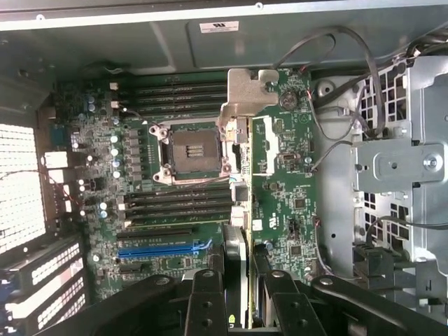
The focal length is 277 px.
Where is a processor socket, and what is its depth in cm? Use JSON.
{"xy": [190, 148], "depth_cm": 32.5}
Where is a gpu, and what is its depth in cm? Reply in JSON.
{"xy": [239, 253], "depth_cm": 13.7}
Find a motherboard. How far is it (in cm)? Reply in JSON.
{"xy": [294, 203], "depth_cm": 33.5}
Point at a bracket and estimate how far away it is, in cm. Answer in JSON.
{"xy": [248, 94], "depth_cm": 13.2}
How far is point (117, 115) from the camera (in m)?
0.305
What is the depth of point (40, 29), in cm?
17.4
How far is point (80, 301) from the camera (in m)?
0.314
